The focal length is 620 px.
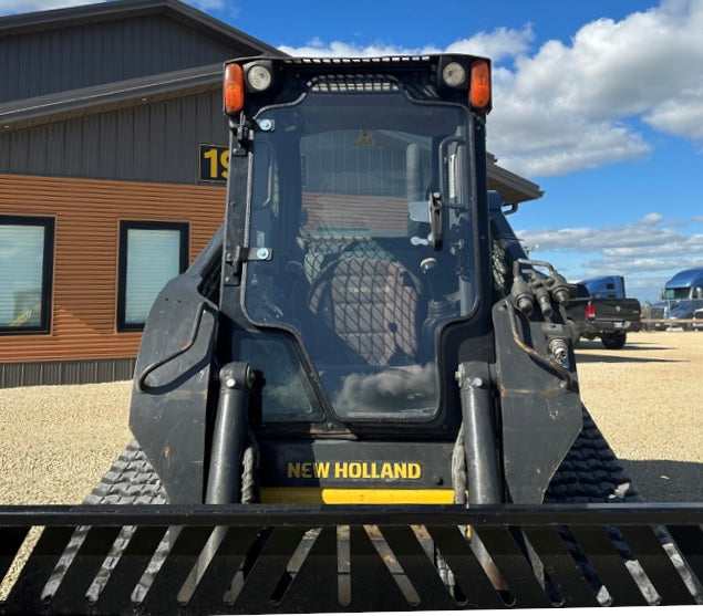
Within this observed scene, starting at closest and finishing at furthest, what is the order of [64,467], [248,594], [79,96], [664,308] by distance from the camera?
[248,594], [64,467], [79,96], [664,308]

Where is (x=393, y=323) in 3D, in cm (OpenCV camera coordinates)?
(19, 7, 284)

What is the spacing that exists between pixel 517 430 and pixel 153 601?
1.40 meters

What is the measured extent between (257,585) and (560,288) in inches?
69.2

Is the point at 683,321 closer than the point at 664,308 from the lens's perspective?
Yes

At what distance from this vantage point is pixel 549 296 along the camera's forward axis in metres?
2.72

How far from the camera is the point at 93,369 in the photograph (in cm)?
1078

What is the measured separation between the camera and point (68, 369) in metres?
10.6

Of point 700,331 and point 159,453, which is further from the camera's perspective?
point 700,331

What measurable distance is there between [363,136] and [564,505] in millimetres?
1896

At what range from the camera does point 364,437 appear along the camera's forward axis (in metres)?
2.64

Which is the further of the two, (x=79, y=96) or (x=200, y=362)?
(x=79, y=96)

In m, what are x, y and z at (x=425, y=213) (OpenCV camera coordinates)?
(0.35, -0.44, 2.92)

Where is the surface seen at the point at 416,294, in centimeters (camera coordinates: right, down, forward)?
(30, -6, 288)

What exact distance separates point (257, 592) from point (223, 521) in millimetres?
247

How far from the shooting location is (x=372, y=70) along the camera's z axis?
286 centimetres

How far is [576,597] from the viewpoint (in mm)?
1837

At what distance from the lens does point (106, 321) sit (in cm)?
1084

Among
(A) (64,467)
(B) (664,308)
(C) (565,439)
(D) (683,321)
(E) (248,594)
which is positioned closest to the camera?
(E) (248,594)

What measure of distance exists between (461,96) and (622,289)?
24.8 metres

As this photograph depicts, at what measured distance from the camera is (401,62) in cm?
282

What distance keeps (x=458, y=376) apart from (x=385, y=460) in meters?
0.47

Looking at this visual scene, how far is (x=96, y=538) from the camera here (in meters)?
1.84
